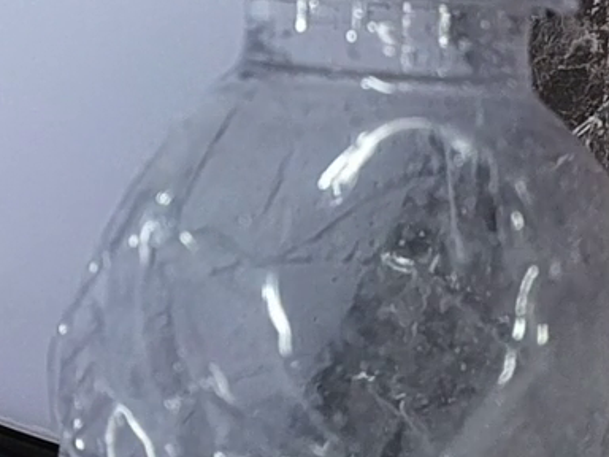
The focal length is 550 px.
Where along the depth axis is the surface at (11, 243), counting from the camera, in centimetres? 50.1 cm
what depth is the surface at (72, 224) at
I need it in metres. 0.521 m
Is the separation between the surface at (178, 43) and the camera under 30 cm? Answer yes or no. no
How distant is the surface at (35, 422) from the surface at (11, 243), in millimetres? 214 mm
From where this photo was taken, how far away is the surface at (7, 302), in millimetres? 511 mm
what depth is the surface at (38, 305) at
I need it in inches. 20.6 in
